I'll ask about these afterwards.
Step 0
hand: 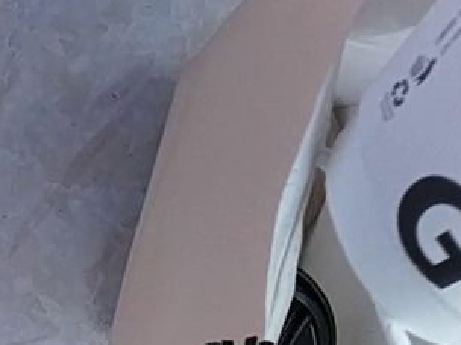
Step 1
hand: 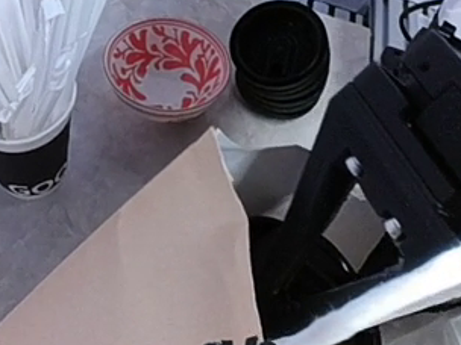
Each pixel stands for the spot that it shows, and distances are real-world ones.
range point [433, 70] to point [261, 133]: 389 mm
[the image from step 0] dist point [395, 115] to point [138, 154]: 314 mm
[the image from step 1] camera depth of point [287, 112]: 515 mm
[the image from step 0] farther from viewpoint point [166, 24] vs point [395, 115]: point [166, 24]
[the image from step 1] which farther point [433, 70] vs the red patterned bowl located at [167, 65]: the red patterned bowl located at [167, 65]
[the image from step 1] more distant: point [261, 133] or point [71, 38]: point [261, 133]
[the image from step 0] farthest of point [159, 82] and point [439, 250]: point [159, 82]
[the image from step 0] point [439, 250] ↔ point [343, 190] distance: 24 mm
